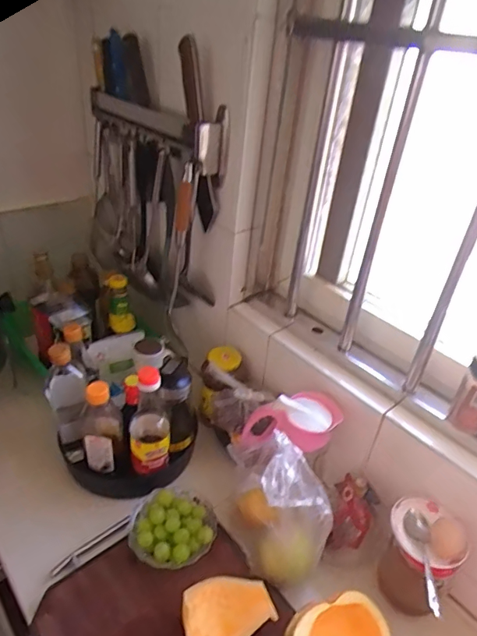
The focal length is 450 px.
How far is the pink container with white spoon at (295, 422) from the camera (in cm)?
77.0
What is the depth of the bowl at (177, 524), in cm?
71.0
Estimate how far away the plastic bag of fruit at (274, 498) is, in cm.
68.1
